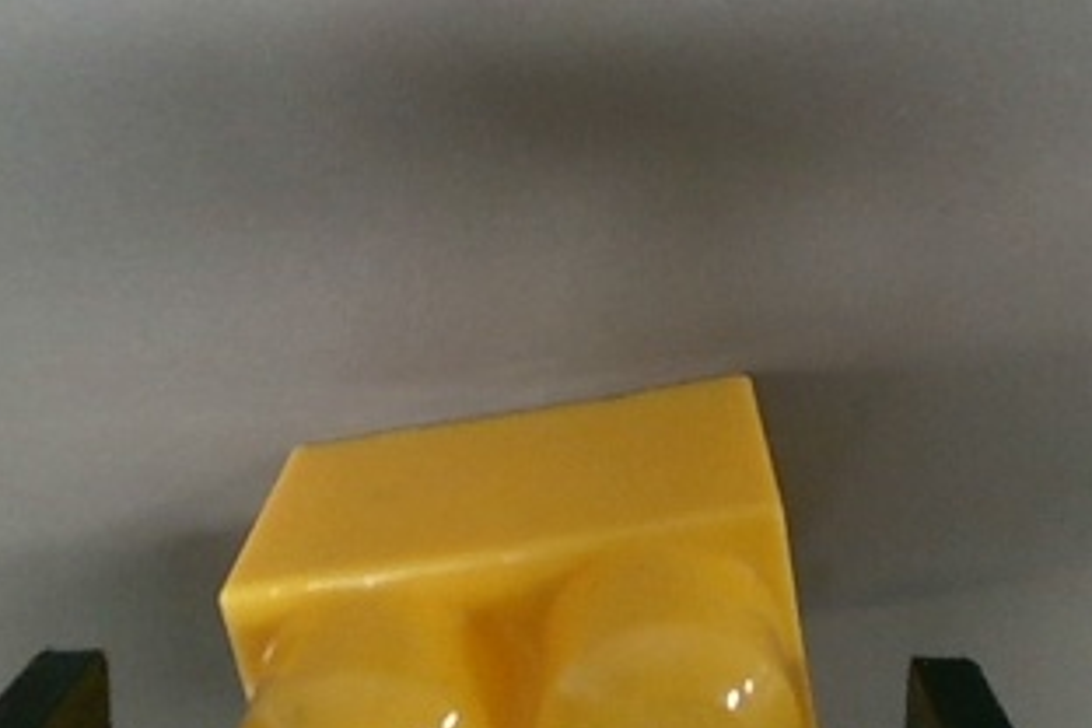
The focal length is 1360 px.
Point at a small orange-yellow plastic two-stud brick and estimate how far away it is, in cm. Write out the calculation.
Position in the image: (530, 600)
Edge pixels: (245, 689), (795, 603)
Apparent size = sqrt((795 - 245)**2 + (689 - 603)**2) = 557 px
Physical size ~ 5.9 cm
Distance from the camera = focal length * physical size / apparent size = 1360 * 5.9 / 557 = 14.4 cm
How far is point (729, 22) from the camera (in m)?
0.17
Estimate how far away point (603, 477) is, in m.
0.16
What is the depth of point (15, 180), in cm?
17.2
